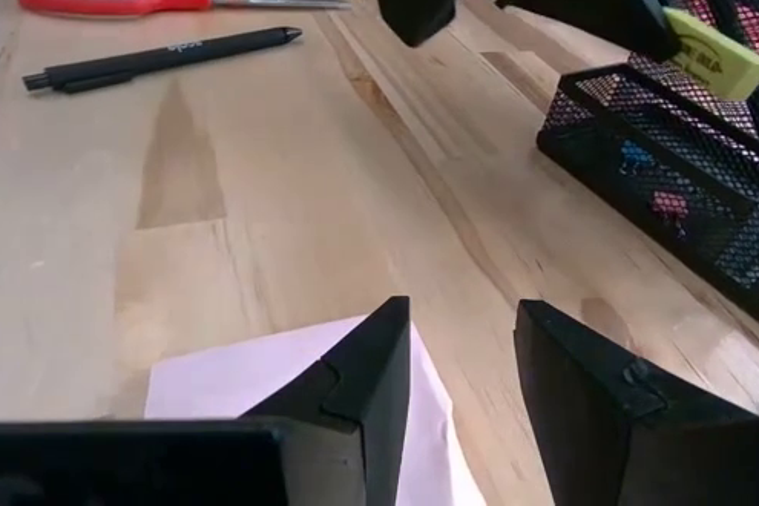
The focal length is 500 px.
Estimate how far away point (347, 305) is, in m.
0.17
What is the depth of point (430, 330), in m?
0.17
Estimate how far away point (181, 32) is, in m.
0.29
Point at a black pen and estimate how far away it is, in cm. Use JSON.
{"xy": [77, 77], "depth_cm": 22.9}
